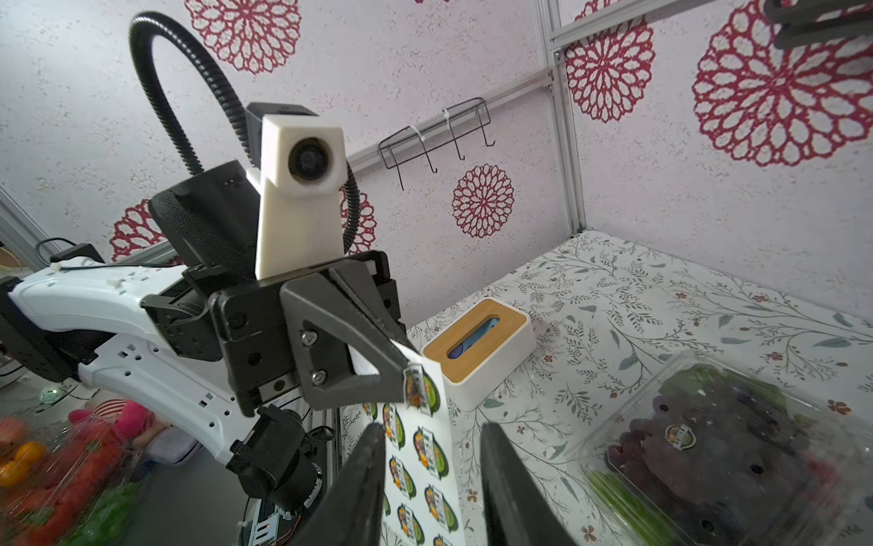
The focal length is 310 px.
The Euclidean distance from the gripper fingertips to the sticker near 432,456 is 44 millimetres.
